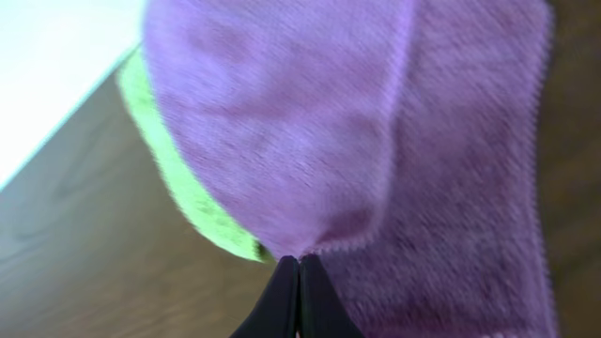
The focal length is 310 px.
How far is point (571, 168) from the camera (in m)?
0.09
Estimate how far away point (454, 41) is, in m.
0.10
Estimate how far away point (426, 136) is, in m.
0.10
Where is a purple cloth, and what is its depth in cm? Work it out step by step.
Position in the image: (347, 106)
Edge pixels: (192, 169), (533, 169)
Size in pixels = 533 − 192 = 341 px
Real size ≈ 12.0 cm
Depth = focal length × real size / size in pixels = 310 × 12.0 / 341 = 10.9 cm
